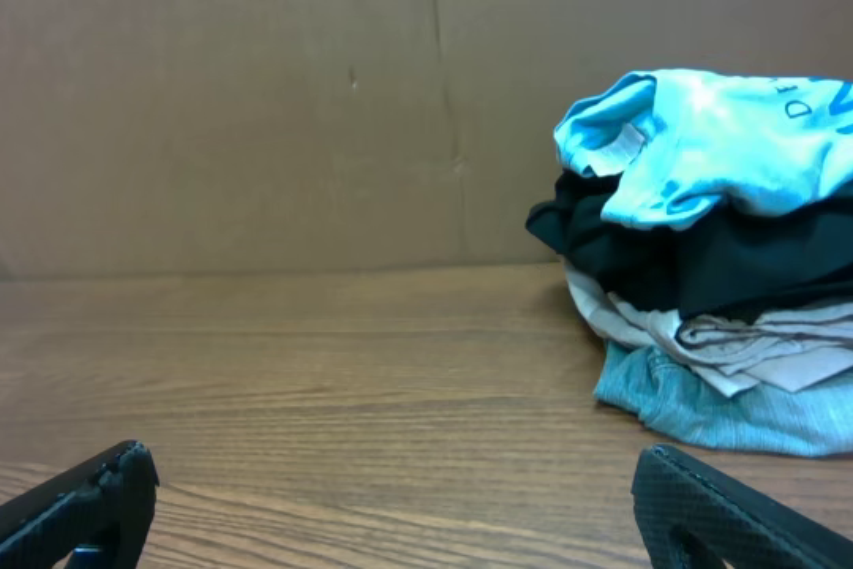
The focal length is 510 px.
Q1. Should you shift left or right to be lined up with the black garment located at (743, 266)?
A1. Right.

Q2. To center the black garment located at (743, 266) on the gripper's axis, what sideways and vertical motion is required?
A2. 19.7 cm right and 4.0 cm down.

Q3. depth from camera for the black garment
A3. 28.9 cm.

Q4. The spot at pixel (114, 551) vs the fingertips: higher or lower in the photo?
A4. Lower.

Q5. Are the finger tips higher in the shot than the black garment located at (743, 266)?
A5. No.

